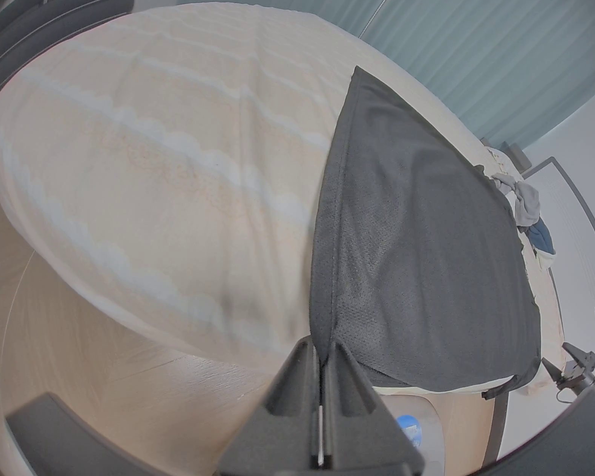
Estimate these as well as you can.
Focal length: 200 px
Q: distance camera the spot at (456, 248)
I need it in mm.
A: 198 mm
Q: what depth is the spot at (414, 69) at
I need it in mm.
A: 964 mm
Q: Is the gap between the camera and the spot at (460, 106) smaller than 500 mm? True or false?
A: False
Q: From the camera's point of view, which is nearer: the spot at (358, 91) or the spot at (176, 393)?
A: The spot at (358, 91)
